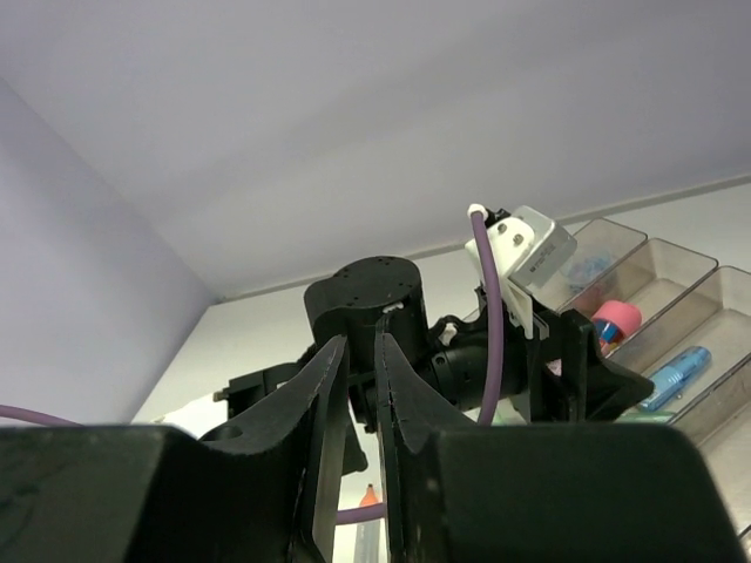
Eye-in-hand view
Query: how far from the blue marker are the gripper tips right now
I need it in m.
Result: 0.401 m.
